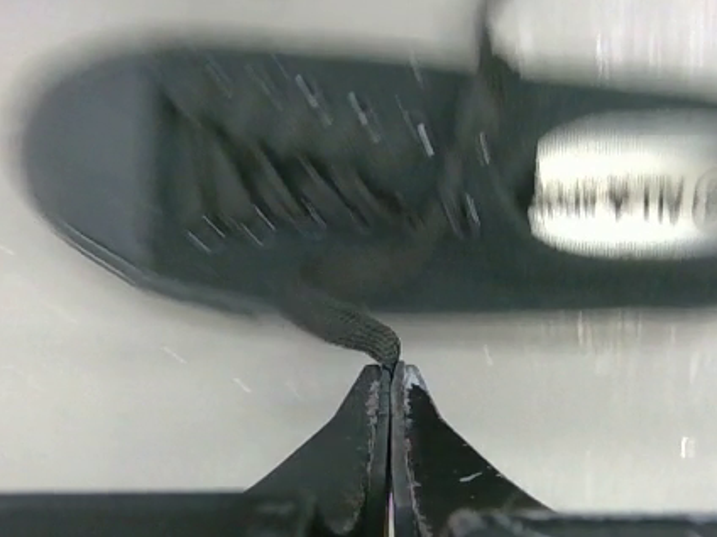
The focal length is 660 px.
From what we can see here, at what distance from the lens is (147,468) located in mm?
245

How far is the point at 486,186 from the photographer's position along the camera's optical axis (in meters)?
0.158

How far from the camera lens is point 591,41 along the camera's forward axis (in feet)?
0.727

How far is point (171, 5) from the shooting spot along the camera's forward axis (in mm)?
247

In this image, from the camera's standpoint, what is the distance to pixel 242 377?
240 mm

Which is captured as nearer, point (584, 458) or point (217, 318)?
point (584, 458)

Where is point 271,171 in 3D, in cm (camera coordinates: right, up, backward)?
(-2.4, 2.7, -18.7)

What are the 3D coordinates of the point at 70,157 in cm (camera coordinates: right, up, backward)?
(-8.8, 3.4, -20.7)

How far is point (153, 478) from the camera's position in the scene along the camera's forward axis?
0.803 ft

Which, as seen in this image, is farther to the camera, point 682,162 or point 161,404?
point 161,404

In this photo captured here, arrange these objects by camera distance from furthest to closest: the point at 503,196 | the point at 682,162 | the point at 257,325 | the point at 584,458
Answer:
1. the point at 257,325
2. the point at 584,458
3. the point at 682,162
4. the point at 503,196

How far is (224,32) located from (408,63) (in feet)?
0.284

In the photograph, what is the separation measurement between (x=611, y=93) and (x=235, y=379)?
0.156 metres

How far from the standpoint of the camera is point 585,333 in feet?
0.720

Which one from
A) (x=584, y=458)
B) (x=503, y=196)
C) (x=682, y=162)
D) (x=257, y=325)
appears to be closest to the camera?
(x=503, y=196)

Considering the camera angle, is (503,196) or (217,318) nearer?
(503,196)

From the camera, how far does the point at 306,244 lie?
0.640ft

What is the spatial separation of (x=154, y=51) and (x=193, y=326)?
95mm

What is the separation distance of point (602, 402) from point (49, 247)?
8.22 inches

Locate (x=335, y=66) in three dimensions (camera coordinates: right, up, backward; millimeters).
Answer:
(-6, 58, -193)

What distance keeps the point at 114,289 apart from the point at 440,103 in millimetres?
143

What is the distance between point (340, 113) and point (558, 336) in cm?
10.5

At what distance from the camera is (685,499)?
8.35 inches
